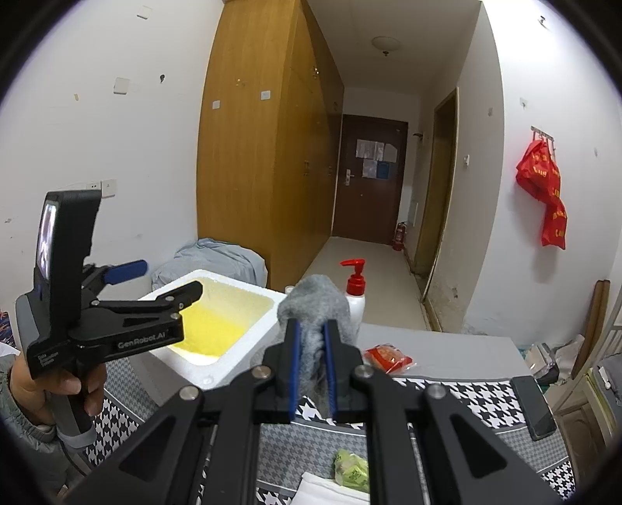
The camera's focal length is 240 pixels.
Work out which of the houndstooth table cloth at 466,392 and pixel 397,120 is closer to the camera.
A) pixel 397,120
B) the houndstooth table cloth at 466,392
B

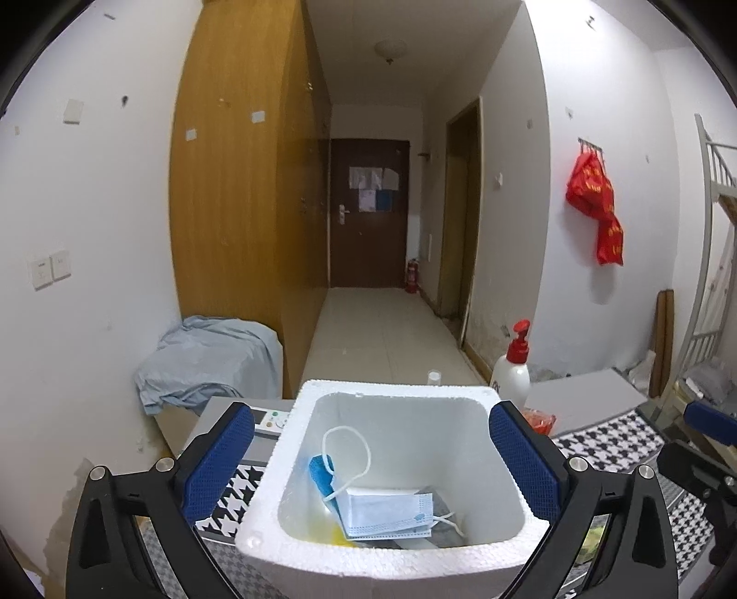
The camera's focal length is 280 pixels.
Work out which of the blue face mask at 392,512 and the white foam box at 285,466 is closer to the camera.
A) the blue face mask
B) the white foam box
B

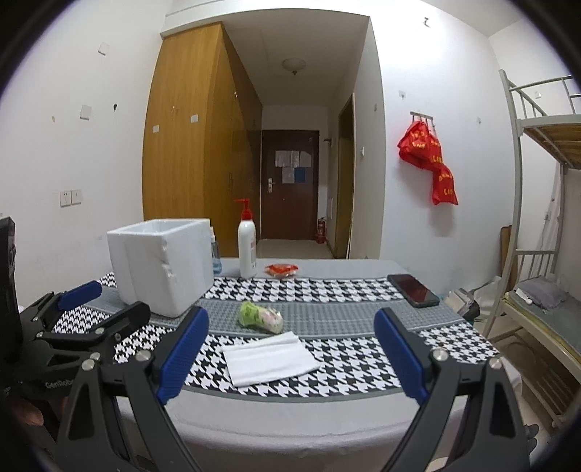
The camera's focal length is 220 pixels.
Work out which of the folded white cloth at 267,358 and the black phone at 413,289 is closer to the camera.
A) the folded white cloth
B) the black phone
A

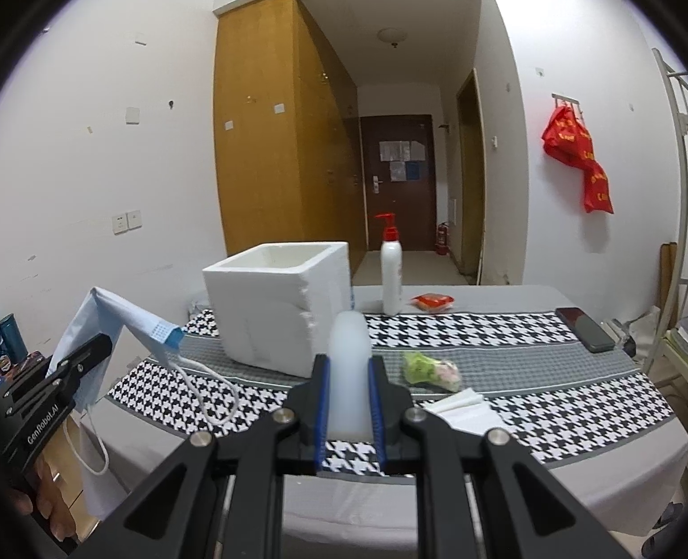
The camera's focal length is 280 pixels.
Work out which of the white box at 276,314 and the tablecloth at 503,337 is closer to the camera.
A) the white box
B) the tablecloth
A

